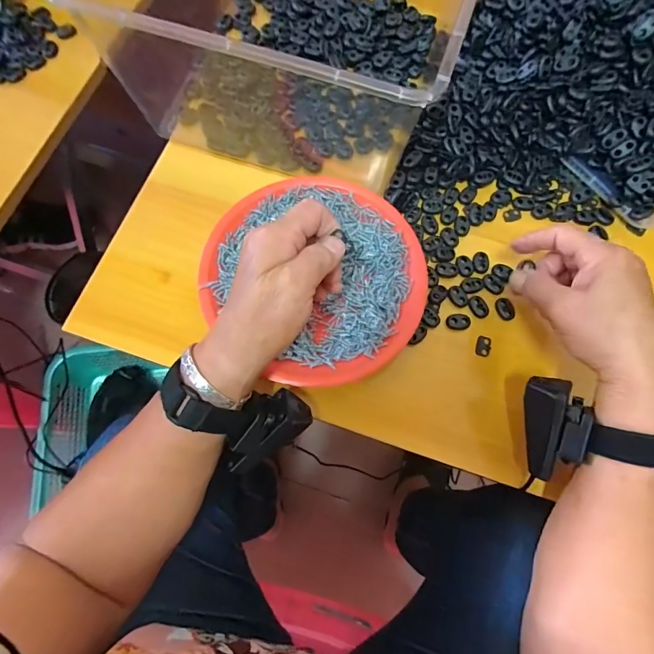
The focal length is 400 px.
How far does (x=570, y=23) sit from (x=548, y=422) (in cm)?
37.1

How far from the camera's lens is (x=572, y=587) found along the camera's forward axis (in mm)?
263

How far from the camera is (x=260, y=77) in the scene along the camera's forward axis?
1.398ft

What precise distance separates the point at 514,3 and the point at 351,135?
20.3 centimetres

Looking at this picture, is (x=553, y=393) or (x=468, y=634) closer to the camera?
(x=553, y=393)

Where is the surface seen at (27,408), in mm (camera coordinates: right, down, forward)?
(-528, 143, 705)

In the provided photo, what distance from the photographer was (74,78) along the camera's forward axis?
17.41 inches

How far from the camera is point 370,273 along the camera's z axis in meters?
0.368

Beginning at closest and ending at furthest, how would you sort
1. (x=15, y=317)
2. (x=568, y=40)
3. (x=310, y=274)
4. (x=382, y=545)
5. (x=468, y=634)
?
(x=310, y=274)
(x=468, y=634)
(x=568, y=40)
(x=382, y=545)
(x=15, y=317)

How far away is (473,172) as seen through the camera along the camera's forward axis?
39.7 centimetres

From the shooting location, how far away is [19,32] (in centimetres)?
44.6

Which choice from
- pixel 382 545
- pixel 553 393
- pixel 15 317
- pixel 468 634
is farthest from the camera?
pixel 15 317

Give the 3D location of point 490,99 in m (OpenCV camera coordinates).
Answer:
(0.168, -0.234, 0.411)

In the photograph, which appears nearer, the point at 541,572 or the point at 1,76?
the point at 541,572

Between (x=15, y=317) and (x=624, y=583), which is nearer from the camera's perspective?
(x=624, y=583)

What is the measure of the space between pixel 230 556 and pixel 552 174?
0.499 meters

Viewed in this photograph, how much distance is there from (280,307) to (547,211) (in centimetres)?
31.2

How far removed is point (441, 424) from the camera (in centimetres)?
36.2

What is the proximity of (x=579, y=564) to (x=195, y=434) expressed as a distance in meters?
0.267

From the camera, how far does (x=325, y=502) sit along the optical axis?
93.6 centimetres

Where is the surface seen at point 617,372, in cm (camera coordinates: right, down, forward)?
(18.8, 3.0, 25.9)

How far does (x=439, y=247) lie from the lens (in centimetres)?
38.5

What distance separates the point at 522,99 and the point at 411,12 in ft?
0.555
